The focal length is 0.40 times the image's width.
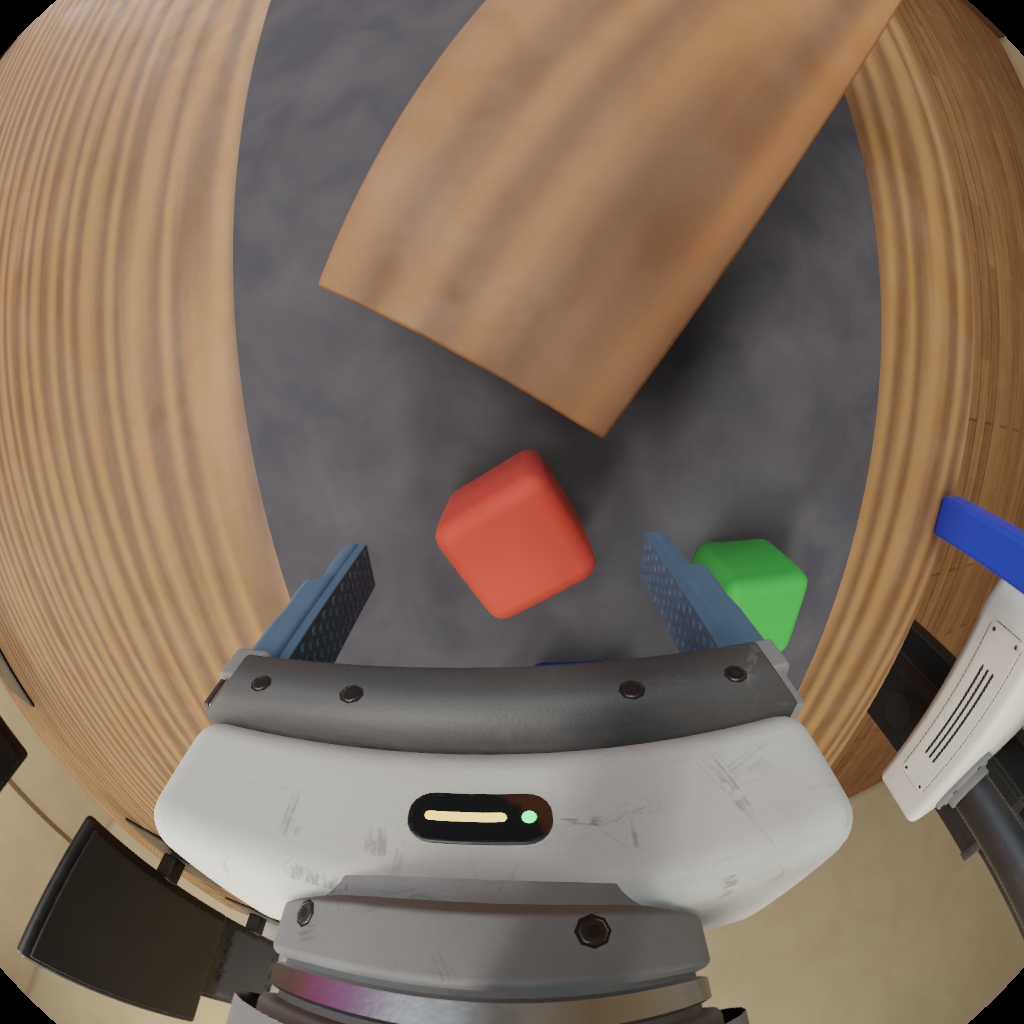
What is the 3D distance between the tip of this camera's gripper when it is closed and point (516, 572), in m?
0.012

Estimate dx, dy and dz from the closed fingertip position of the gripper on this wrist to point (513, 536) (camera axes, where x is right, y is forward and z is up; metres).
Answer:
(0.003, 0.004, 0.010)

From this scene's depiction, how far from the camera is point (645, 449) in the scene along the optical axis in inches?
8.00

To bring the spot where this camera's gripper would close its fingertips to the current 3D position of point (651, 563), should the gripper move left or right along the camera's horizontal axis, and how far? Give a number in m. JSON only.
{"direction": "right", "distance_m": 0.055}

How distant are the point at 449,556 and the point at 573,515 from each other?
0.058 meters

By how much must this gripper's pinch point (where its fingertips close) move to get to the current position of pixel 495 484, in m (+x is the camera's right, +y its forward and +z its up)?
(-0.004, 0.012, 0.031)

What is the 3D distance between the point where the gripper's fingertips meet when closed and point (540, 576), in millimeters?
20

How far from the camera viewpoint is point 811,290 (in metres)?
0.167

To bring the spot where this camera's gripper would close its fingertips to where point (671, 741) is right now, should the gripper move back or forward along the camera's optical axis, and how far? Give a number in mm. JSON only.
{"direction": "back", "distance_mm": 108}

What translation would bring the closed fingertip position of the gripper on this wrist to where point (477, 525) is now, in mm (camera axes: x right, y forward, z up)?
(-11, 2, 14)

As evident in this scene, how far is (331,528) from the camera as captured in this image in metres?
0.220

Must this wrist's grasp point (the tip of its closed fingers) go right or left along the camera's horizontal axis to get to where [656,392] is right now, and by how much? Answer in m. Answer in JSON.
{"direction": "right", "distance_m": 0.075}

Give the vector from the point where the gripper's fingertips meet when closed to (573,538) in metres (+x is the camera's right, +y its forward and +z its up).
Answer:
(0.028, 0.006, 0.009)

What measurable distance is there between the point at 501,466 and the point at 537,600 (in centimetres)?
6.6

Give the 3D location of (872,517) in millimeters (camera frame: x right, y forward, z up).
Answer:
(265, 222, -4)

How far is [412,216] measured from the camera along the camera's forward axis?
0.117 meters

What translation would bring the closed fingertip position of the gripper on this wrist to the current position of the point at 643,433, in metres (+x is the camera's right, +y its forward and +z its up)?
(0.070, 0.038, 0.059)

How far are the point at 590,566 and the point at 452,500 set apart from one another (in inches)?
2.82

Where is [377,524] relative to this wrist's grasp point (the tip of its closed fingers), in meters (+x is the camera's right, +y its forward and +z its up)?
(-0.071, 0.056, 0.013)

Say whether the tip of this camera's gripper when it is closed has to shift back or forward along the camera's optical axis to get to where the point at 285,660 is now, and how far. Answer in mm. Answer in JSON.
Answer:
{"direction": "back", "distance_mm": 88}
